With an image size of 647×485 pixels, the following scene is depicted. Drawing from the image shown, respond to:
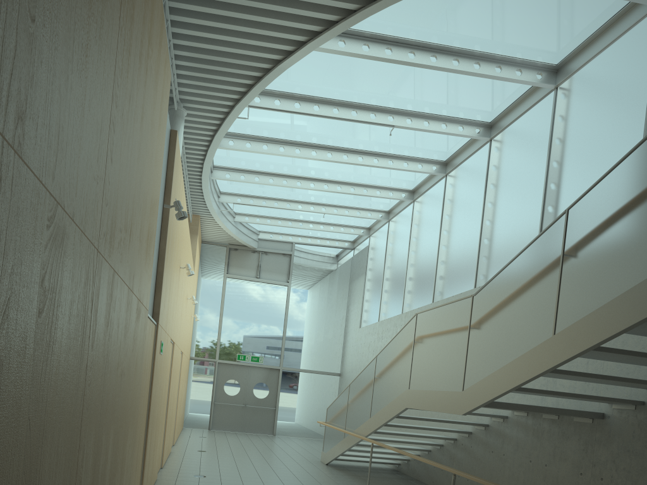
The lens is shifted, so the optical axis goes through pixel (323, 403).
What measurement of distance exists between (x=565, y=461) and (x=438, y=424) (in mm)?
3530

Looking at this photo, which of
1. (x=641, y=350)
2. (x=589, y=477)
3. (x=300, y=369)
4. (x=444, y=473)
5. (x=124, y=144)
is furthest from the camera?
(x=300, y=369)

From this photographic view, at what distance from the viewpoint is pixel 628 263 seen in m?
3.50

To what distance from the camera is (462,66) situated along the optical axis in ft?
22.6

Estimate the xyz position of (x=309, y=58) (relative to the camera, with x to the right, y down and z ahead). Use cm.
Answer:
(-19, -456, 710)

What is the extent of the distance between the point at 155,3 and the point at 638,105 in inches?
196

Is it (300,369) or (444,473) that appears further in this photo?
(300,369)

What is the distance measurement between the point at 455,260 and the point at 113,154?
7986 millimetres

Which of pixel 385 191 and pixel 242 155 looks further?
pixel 385 191

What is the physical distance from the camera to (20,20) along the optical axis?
4.57 ft

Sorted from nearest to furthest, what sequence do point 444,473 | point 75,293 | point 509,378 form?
point 75,293 < point 509,378 < point 444,473

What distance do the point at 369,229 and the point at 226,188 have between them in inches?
182

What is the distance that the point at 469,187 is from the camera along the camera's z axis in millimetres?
9458

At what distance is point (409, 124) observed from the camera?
855 cm

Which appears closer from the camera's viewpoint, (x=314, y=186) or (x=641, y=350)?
(x=641, y=350)

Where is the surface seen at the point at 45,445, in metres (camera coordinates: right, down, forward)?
(-1.03, 0.16, 1.99)

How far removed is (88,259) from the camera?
2366 millimetres

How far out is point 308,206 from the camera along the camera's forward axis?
1338 cm

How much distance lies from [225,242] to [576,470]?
1306 centimetres

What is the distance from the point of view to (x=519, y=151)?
7946mm

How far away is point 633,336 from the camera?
5412 mm

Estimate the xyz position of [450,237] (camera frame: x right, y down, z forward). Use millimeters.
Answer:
(2374, -3100, 10058)

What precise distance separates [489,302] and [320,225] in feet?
35.7
